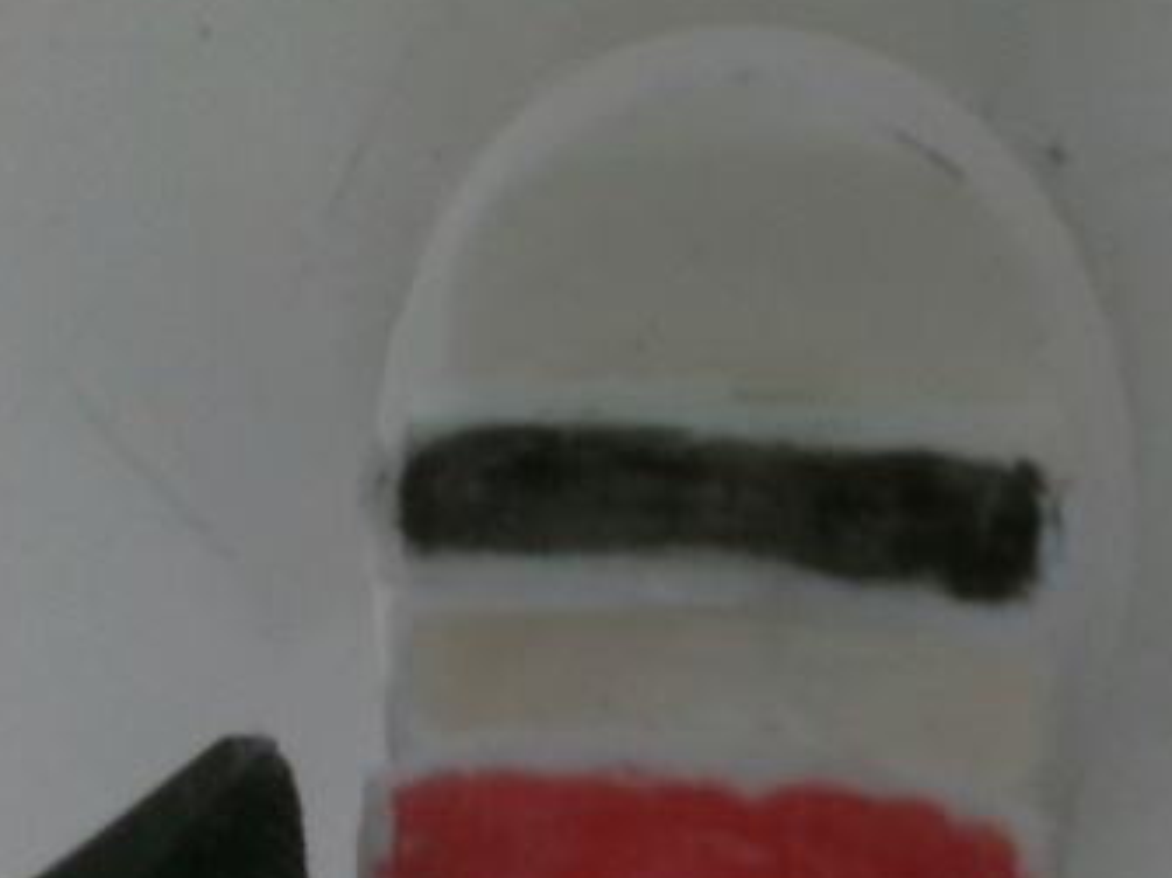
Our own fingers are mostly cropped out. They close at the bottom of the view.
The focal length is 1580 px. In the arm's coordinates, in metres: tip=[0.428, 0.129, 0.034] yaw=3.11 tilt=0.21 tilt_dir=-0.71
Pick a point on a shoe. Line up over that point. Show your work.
Shoe: pixel (711, 631)
Spot straight below the gripper: (781, 855)
Error right in the picture ≈ -0.004 m
Error up in the picture ≈ 0.022 m
Picture right, in the arm's axes = (cos(yaw), sin(yaw)) = (cos(3.11), sin(3.11)) = (-1.000, 0.032)
Picture up, in the arm's axes = (-sin(yaw), cos(yaw)) = (-0.032, -1.000)
Move = error right · picture right + error up · picture up = -0.004 · (-1.000, 0.032) + 0.022 · (-0.032, -1.000) = (0.003, -0.022) m
Goal = tip + move = (0.428, 0.129) + (0.003, -0.022) = (0.431, 0.107) m
Length of the move = √(0.003² + (-0.022)²) = 0.022 m
Lined up to begin with (within 0.02 m)? 0.022 ≥ 0.02, so no
